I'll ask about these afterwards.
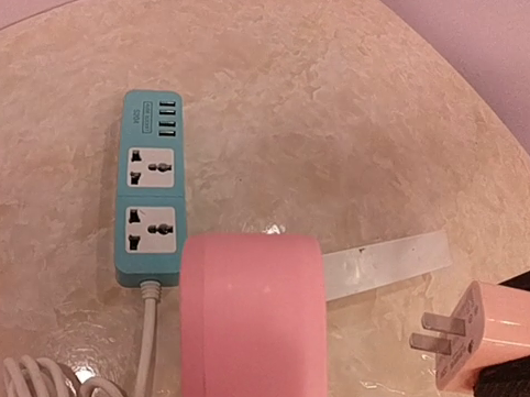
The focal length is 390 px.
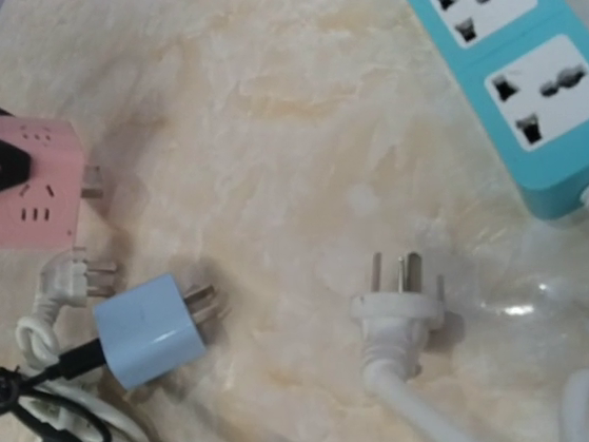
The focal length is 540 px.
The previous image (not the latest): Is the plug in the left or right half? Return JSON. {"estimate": "right"}
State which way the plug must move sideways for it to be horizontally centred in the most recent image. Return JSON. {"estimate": "right"}
